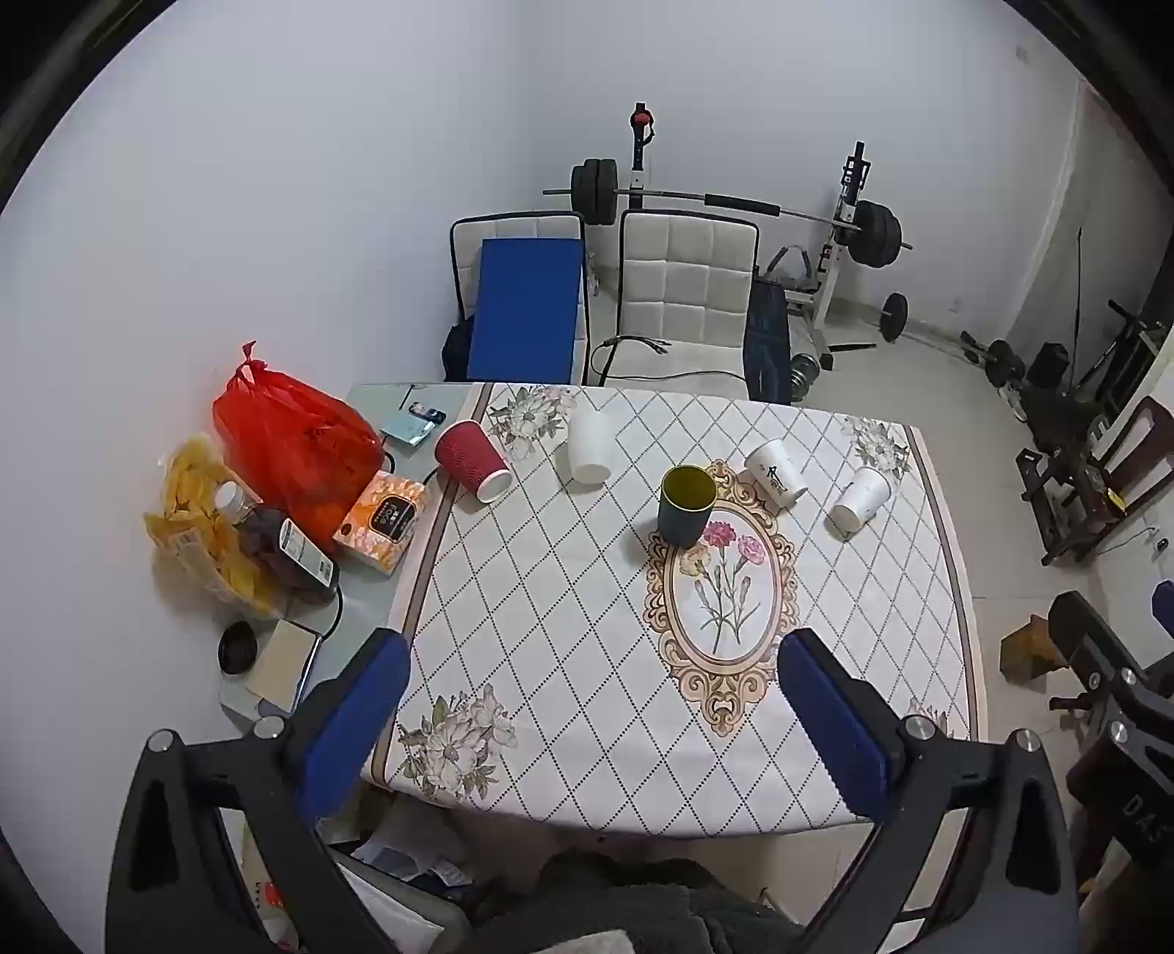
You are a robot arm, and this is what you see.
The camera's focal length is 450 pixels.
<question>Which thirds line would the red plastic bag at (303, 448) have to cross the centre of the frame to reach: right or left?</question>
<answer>Right.</answer>
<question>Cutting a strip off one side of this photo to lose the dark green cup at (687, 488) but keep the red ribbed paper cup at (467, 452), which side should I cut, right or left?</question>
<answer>Right.</answer>
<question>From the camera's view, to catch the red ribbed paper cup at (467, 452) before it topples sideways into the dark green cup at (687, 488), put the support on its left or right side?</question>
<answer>Right.</answer>
